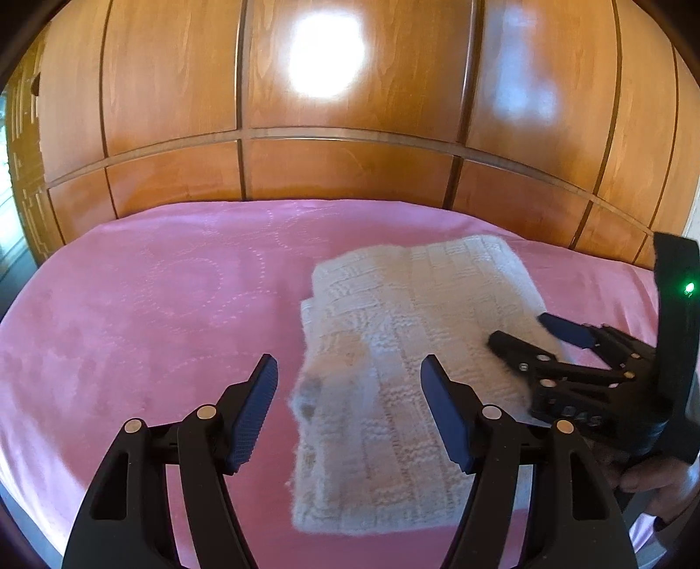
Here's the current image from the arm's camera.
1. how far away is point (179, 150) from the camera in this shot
Around 0.402 metres.
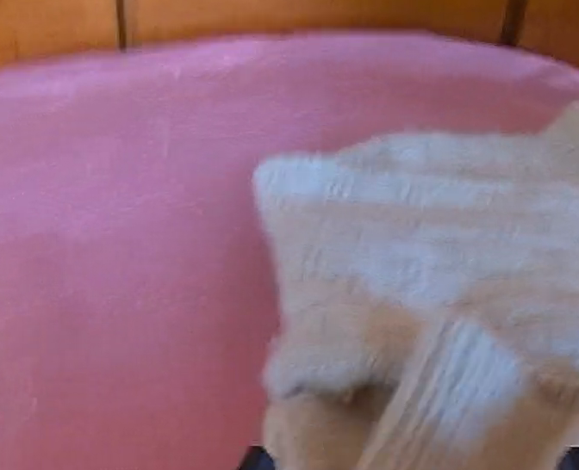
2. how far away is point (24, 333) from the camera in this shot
Around 0.208 metres.
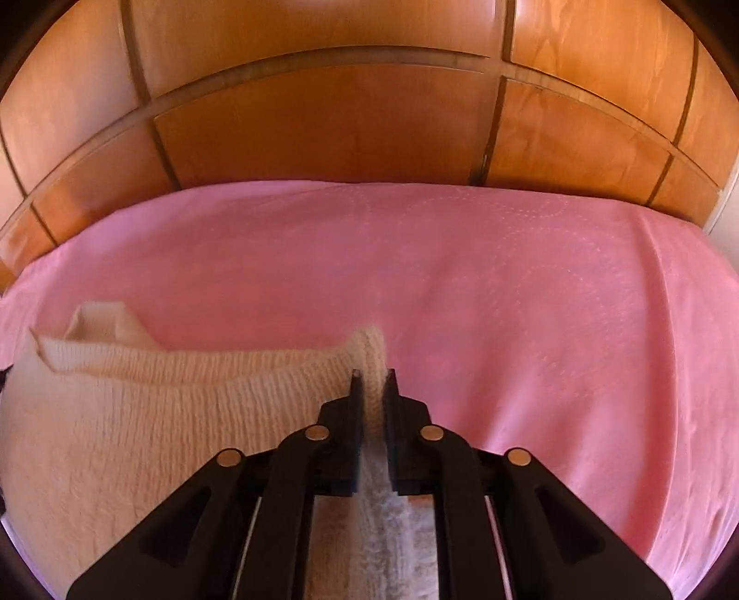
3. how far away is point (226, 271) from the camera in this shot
Around 0.218 metres.
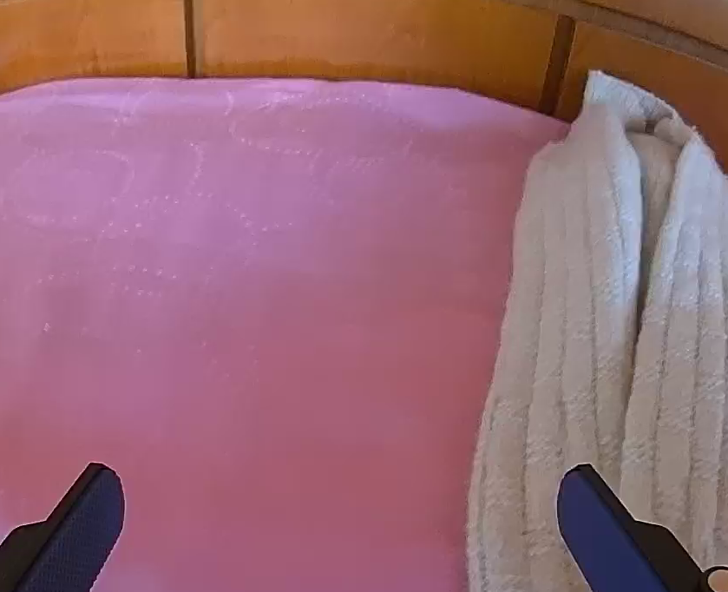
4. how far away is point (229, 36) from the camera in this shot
Around 0.541 metres.
